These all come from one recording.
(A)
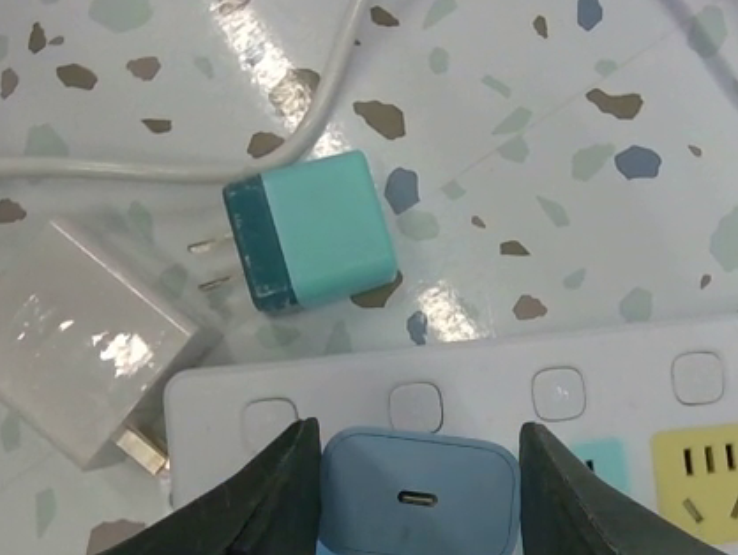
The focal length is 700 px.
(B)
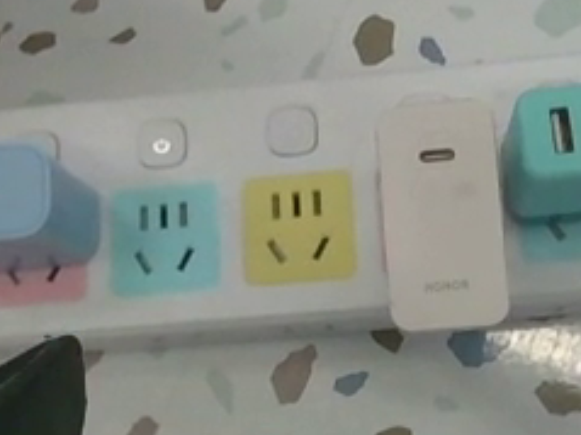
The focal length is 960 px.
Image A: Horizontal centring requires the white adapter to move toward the right.
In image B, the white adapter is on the right.
